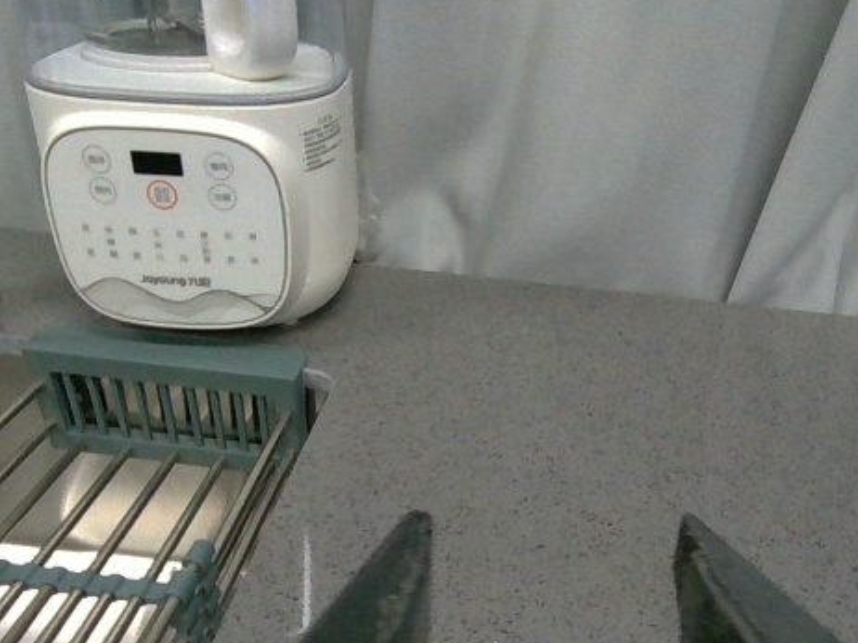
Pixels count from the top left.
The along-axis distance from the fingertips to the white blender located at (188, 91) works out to 15.5 in.
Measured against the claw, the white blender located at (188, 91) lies left.
